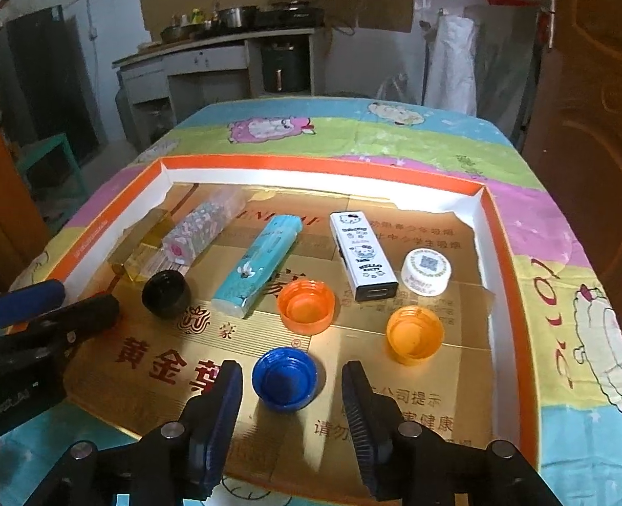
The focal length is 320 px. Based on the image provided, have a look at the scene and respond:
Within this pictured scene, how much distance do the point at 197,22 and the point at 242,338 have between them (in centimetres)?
192.8

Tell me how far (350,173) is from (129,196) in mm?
194

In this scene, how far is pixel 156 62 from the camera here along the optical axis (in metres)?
1.387

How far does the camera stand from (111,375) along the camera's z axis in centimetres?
14.7

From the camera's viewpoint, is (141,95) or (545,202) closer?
(545,202)

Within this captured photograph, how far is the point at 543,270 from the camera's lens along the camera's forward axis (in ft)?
0.669

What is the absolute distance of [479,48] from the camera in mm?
1337

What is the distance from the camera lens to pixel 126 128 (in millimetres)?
1890

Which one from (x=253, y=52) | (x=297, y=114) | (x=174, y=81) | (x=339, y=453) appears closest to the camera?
(x=339, y=453)

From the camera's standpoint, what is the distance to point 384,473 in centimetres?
6.4

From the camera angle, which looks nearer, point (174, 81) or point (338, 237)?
point (338, 237)

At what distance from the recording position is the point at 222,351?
15.9cm

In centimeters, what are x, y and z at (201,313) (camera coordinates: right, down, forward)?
(-6.4, 3.5, 17.7)

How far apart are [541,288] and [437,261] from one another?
97 mm

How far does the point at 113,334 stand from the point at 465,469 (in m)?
0.198

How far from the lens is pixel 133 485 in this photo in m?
0.047

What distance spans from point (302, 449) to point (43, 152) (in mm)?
1589

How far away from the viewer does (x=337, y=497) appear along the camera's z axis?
4.13 inches

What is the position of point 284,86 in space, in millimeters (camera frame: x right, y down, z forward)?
(-130, -897, 1527)

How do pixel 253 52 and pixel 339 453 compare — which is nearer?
pixel 339 453

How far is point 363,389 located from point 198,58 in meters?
1.767

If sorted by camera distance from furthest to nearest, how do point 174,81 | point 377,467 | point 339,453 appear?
point 174,81 > point 339,453 > point 377,467

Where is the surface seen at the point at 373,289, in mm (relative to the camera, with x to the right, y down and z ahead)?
(34, 20, 170)
